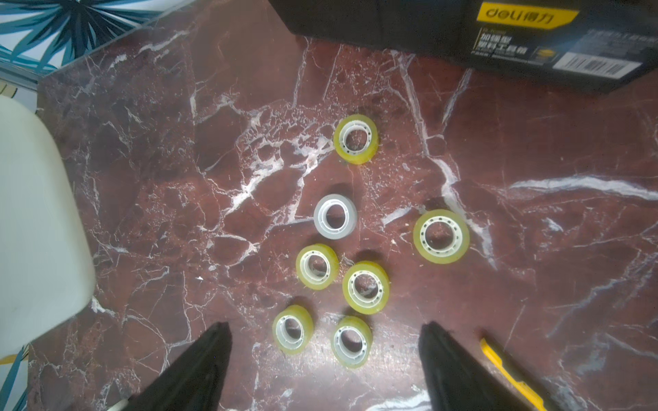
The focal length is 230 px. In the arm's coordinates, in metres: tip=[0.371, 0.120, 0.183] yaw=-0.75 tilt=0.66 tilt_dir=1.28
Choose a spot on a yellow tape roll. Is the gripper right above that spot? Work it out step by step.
Yellow tape roll: at (357, 122)
Spot straight below the gripper: (373, 272)
Offset right in the image ≈ -0.013 m
Offset up in the image ≈ 0.150 m
Image right, in the arm's axes = (cos(yaw), sin(yaw)) = (cos(-0.75), sin(-0.75)) = (0.732, -0.682)
Image up, in the arm's axes = (-sin(yaw), cos(yaw)) = (0.682, 0.732)
Move = offset right · image right + offset up · image up = -0.013 · (0.732, -0.682) + 0.150 · (0.682, 0.732) = (0.093, 0.119) m
Target = tip + move = (0.371, 0.120) + (0.093, 0.119) = (0.464, 0.239) m
Length of the move = √(0.093² + 0.119²) = 0.151 m
Lined up (within 0.02 m)? 0.151 ≥ 0.02, so no
